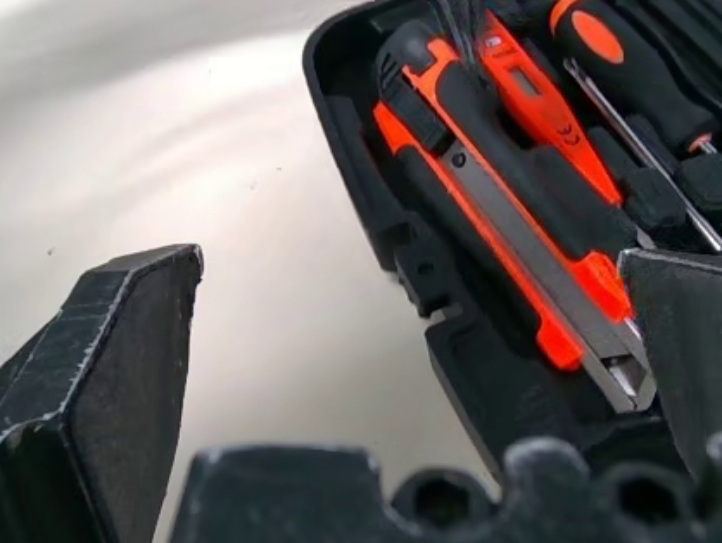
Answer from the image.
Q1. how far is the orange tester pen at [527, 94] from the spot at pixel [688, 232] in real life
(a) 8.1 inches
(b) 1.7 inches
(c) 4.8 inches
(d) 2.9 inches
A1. (d) 2.9 inches

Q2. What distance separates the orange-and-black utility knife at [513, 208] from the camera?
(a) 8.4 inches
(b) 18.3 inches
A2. (a) 8.4 inches

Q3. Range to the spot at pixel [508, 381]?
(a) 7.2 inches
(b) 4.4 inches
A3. (a) 7.2 inches

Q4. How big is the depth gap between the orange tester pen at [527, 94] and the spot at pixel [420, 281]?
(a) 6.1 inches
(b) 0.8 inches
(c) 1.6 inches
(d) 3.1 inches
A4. (c) 1.6 inches

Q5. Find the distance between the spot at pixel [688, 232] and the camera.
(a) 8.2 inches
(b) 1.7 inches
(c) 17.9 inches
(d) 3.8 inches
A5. (a) 8.2 inches

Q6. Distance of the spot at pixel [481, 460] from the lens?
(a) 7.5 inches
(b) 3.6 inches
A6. (a) 7.5 inches

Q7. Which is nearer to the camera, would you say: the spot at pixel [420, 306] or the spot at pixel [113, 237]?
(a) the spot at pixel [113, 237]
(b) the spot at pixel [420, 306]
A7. (b) the spot at pixel [420, 306]

